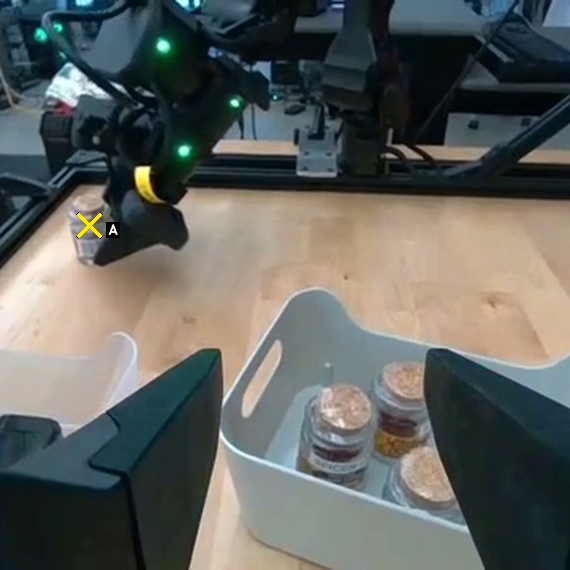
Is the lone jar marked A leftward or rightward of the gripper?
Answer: left
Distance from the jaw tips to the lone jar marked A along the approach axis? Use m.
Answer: 0.381
